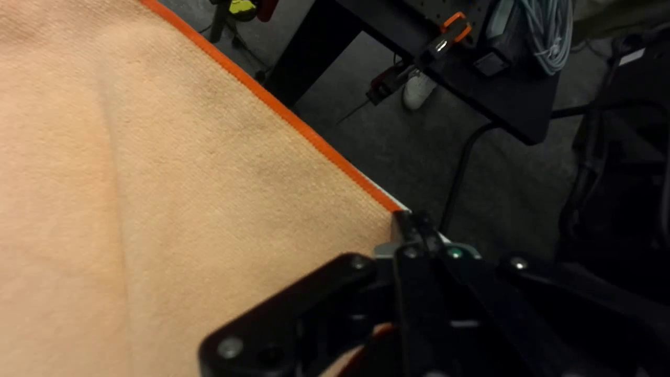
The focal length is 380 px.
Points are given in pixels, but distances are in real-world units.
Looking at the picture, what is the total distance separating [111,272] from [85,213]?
0.108ft

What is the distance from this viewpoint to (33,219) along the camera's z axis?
7.39 inches

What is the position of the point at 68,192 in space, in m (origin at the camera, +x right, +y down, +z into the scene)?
(-0.137, 0.001, 0.196)

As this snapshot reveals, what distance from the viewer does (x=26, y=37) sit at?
20.2 cm

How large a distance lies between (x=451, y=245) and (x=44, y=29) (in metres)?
0.234

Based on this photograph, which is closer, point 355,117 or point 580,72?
point 355,117

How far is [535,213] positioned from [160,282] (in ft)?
4.949

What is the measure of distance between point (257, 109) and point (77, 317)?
144mm

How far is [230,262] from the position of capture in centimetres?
21.9

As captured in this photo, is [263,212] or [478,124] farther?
[478,124]

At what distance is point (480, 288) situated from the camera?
3.96 inches

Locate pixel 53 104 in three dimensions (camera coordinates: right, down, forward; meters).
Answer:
(-0.148, -0.045, 0.201)

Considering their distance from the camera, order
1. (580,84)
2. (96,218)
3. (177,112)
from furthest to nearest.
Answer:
(580,84) > (177,112) > (96,218)

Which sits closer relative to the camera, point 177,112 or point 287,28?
point 177,112

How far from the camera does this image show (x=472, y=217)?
1.324 m

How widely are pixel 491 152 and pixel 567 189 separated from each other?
415 millimetres

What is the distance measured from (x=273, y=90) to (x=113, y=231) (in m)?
0.597

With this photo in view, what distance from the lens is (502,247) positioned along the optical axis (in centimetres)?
135.9

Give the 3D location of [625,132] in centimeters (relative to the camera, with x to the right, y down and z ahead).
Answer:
(83.7, -16.8, 111.4)

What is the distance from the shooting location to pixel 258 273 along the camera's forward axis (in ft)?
0.729

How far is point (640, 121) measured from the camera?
138.5 cm

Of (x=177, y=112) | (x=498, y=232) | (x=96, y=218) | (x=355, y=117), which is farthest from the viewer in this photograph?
(x=498, y=232)

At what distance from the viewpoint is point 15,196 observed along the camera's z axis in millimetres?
186
